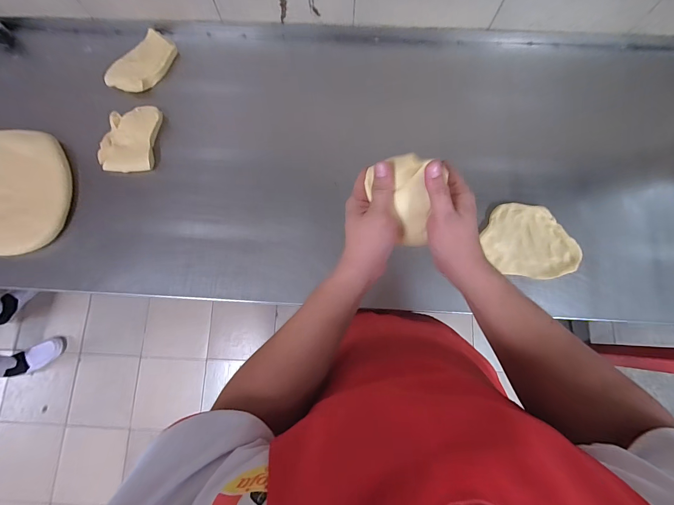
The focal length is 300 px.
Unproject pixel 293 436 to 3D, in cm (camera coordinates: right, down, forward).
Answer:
(-3.3, 13.8, 22.9)

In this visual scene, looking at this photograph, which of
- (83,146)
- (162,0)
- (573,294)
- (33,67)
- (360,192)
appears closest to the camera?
(360,192)

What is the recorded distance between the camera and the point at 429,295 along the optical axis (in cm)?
60.9

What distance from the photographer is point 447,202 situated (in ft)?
1.04

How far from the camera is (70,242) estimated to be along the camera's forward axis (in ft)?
2.04

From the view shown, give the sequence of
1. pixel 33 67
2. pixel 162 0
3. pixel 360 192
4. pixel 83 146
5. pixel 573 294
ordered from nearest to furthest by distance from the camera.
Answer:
pixel 360 192 < pixel 573 294 < pixel 162 0 < pixel 33 67 < pixel 83 146

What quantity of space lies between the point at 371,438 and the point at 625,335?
1832mm

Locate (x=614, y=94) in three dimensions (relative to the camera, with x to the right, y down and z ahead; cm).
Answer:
(61.9, -35.3, 67.7)

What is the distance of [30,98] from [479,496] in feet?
4.11

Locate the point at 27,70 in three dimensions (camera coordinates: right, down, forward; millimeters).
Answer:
(-808, -476, 793)

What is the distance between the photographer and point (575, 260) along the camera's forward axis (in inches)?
22.90

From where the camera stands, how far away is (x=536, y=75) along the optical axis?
683 millimetres

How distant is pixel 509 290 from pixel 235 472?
304 mm

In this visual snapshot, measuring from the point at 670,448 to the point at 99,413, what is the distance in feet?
6.30

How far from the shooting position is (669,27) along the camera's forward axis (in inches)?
26.21

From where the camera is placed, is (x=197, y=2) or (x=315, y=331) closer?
(x=315, y=331)

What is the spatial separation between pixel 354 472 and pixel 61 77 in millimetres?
1180

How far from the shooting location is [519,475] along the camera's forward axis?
15.1 centimetres

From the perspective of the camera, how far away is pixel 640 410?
0.901 feet

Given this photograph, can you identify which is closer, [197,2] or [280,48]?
[197,2]

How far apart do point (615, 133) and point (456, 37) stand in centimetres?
41.5

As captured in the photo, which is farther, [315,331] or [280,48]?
[280,48]

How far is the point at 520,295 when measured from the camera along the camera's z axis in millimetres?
330
